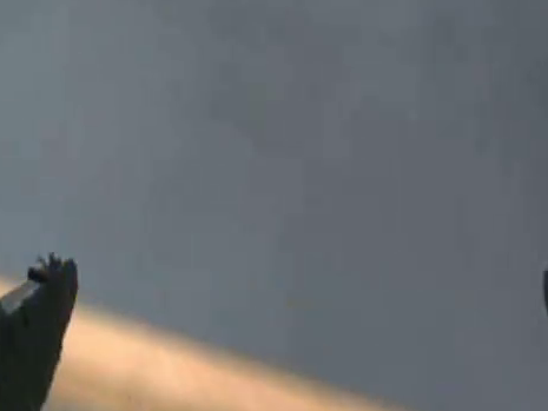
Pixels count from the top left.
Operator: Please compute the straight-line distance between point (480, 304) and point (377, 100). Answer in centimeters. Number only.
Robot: 12.6
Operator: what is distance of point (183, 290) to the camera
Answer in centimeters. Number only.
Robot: 23.6
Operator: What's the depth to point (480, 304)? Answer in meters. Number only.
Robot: 0.243
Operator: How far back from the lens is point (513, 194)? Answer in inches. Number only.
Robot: 11.5
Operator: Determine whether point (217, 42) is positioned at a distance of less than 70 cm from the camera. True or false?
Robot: true
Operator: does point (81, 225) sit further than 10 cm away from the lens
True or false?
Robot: true
